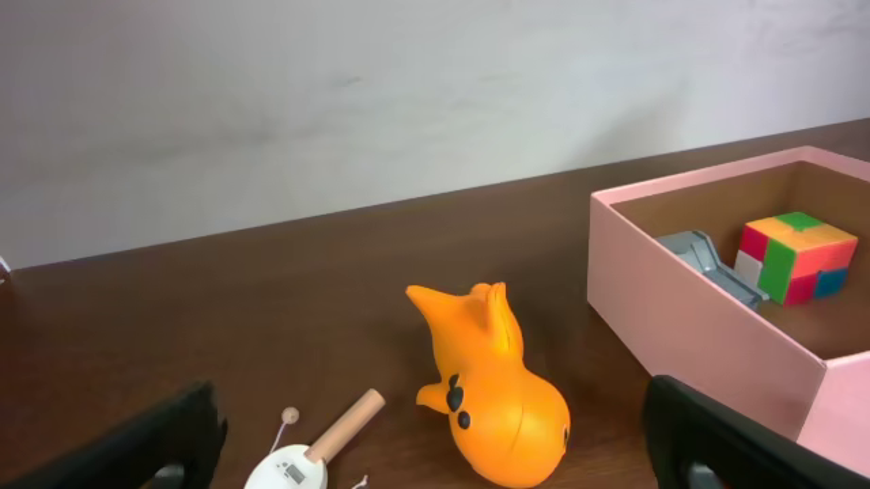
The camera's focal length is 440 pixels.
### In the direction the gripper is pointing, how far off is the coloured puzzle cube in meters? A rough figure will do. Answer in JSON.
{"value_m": 0.21}

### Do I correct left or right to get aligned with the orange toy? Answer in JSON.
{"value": "right"}

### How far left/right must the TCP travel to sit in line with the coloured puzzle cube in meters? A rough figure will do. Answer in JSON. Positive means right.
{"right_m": 0.26}

